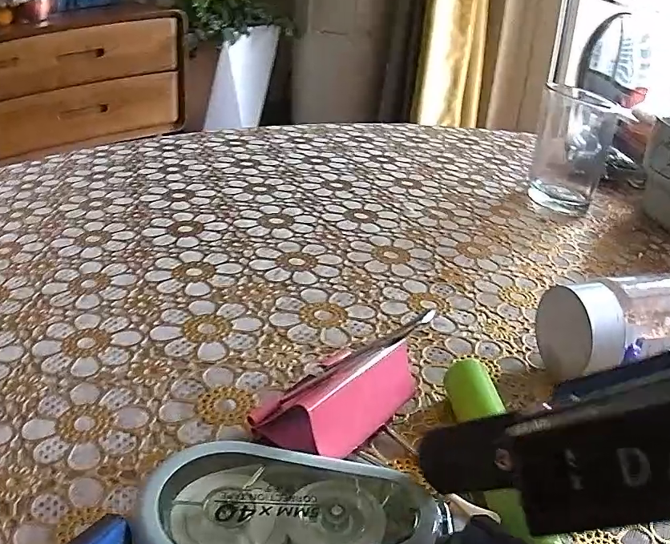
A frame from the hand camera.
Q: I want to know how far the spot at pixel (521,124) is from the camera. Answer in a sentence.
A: The z-distance from the camera to the spot at pixel (521,124) is 1705 millimetres.
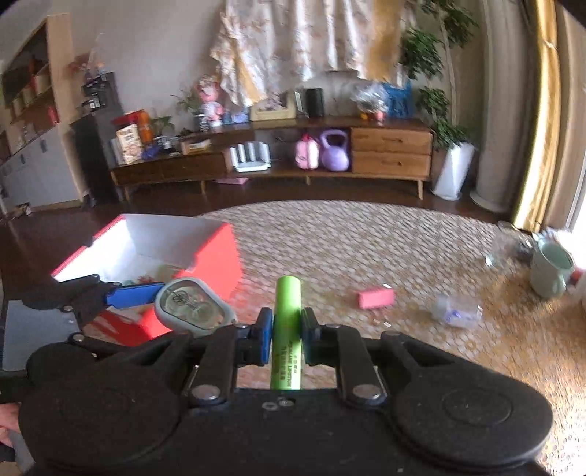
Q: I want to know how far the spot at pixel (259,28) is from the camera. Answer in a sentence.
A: The z-distance from the camera to the spot at pixel (259,28) is 1377 millimetres.
